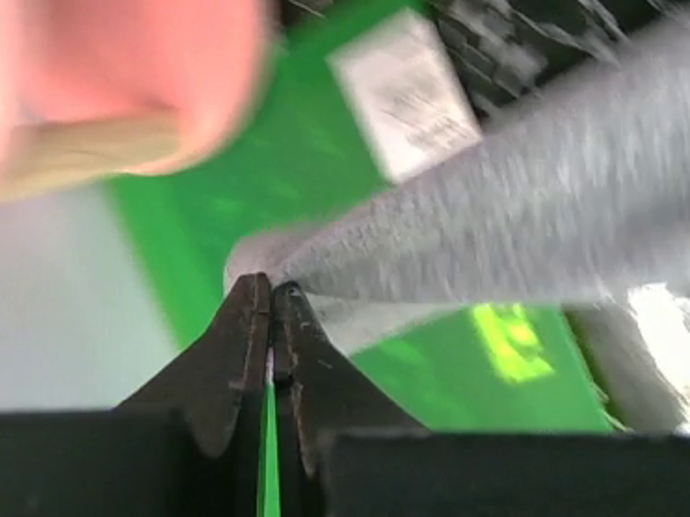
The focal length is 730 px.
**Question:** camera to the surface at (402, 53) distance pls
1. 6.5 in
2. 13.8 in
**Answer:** 2. 13.8 in

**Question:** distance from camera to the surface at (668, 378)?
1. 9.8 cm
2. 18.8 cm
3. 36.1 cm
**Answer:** 3. 36.1 cm

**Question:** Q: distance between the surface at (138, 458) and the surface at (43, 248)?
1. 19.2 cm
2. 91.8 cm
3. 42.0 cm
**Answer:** 3. 42.0 cm

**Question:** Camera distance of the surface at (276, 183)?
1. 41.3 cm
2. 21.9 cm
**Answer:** 1. 41.3 cm

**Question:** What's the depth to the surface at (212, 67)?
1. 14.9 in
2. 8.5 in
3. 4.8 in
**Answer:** 1. 14.9 in

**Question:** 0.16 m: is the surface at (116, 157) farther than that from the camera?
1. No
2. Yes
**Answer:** 2. Yes

